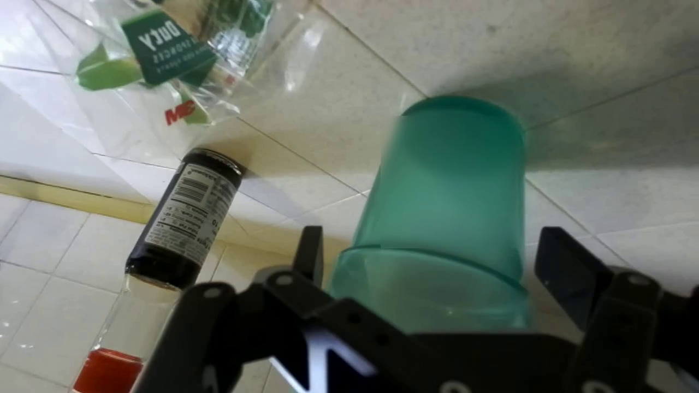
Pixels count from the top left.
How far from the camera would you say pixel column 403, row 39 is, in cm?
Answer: Looks like 16.2 centimetres.
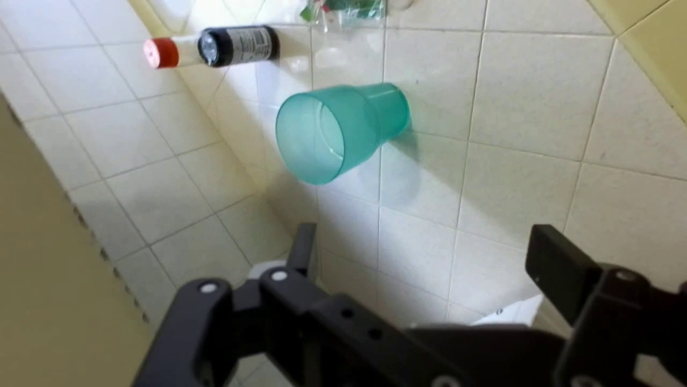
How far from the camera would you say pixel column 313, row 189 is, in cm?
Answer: Looks like 59.5 centimetres.
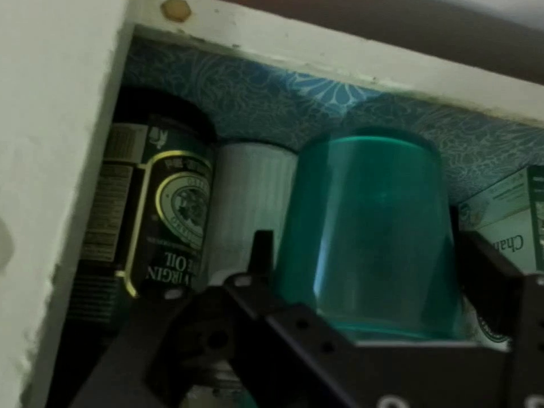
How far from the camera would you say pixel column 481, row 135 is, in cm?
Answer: Looks like 21.6 centimetres.
